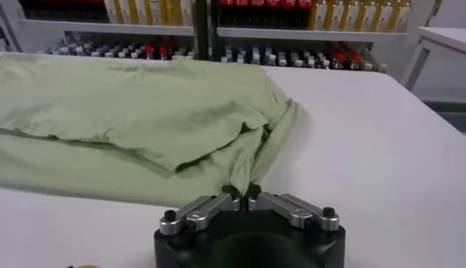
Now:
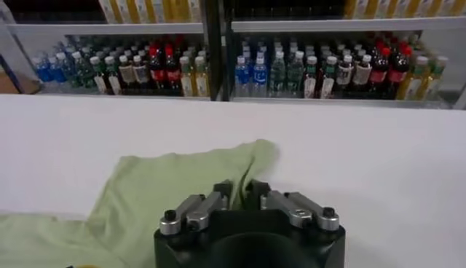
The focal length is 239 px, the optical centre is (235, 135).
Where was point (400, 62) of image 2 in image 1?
[352, 67]
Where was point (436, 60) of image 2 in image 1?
[379, 66]
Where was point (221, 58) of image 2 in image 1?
[208, 57]
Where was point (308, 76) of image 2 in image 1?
hidden
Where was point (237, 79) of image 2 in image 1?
hidden
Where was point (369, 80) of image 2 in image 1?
hidden
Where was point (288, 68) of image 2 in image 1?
hidden
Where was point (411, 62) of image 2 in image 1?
[360, 67]
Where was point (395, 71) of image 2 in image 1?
hidden
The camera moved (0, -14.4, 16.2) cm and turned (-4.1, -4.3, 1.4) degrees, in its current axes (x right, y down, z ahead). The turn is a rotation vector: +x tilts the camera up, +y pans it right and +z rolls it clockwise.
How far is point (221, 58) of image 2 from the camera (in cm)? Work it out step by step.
Match in image 1: (208, 57)
Lens distortion: small
Corrected for the turn = (208, 57) rotated by (4.1, 4.3, -1.4) degrees = (223, 39)
Disparity in y = 39 − 58 = -19 px
Pixels from centre = 39 − 135 = -96 px
Depth = (focal length × move down − pixels from centre × move ahead) ÷ disparity = (239 × (-14.4) − (-96) × 16.2) ÷ (-19) = (-3441.6 − (-1555.2)) ÷ (-19) = -1886.4 ÷ (-19) = 99.3 cm
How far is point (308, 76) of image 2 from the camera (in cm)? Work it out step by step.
Match in image 1: hidden, so can't triangulate
Depth ≈ 100.2 cm
